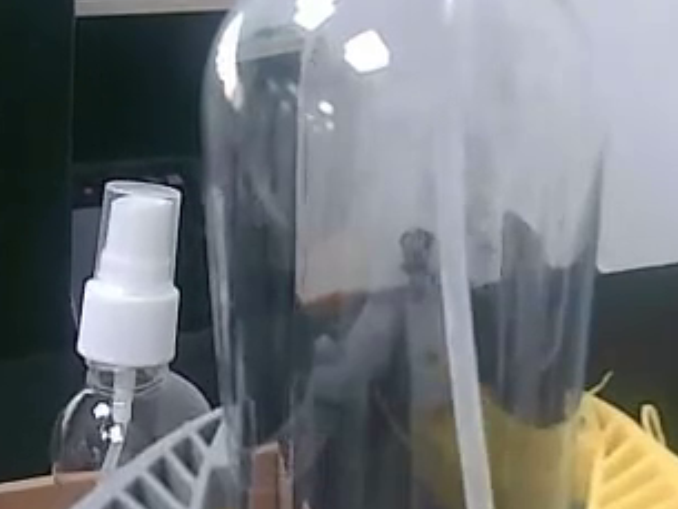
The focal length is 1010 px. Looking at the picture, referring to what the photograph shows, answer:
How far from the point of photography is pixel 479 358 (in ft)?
0.333

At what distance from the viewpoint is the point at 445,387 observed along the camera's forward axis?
10.2 cm

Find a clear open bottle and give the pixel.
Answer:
(410, 187)

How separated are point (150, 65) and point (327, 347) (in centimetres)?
128.6

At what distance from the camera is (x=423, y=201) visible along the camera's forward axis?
0.098 metres

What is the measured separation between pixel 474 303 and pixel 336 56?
0.028 m

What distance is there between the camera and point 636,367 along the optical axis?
0.496 m

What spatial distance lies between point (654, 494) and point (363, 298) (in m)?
0.035

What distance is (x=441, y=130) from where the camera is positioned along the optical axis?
0.096 m

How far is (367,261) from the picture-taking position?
0.101m

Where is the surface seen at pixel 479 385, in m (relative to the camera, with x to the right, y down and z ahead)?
(0.014, 0.013, 0.102)

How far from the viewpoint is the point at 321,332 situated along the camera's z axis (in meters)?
0.104

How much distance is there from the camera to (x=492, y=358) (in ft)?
0.334

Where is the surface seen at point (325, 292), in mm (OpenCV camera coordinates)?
(-1, 4, 103)
